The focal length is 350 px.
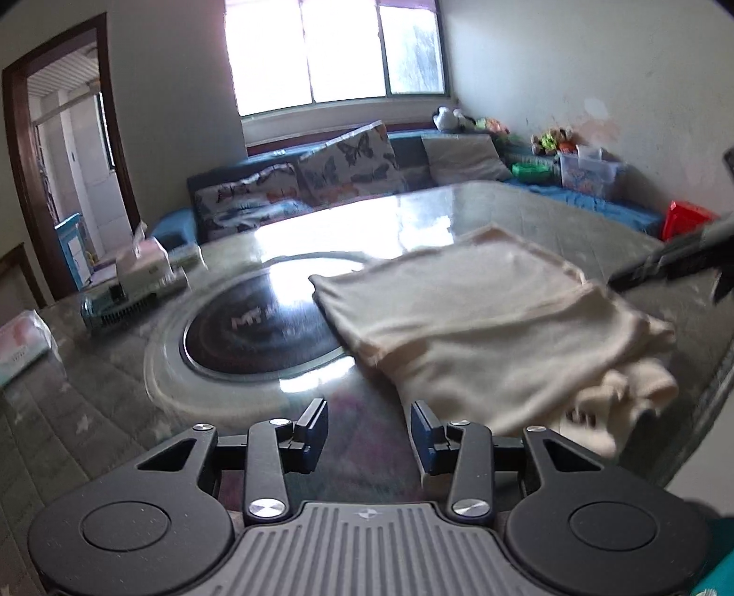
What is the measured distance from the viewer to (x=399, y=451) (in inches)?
7.88

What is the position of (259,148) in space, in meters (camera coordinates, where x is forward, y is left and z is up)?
(2.254, 0.763, 1.077)

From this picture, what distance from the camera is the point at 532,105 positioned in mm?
2203

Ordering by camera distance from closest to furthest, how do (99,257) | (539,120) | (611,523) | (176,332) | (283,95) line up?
1. (611,523)
2. (176,332)
3. (539,120)
4. (283,95)
5. (99,257)

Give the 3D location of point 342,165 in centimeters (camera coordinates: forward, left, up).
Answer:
(203.0, 14.8, 81.5)

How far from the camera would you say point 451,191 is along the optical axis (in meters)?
0.761

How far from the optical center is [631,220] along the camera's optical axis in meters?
1.401

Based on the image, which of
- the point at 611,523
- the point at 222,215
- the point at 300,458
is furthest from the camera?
the point at 222,215

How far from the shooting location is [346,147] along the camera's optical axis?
2.015 metres

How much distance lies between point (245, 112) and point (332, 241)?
2.616 meters

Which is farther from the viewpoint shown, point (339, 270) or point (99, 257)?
point (99, 257)

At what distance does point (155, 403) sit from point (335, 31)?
10.696 feet

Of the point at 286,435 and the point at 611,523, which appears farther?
the point at 286,435

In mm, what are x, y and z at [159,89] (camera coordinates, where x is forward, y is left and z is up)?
(1572, 1259, 1310)

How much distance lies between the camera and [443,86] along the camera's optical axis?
117.26 inches

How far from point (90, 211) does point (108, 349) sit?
4440 mm

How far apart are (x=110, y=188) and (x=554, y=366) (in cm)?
472.2

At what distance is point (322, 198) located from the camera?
2.035 m

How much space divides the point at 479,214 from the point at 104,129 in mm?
4375

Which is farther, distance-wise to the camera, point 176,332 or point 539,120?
point 539,120

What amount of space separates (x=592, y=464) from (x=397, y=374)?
0.576ft

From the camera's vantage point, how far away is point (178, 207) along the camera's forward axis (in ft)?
6.332

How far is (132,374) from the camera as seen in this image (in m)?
0.296
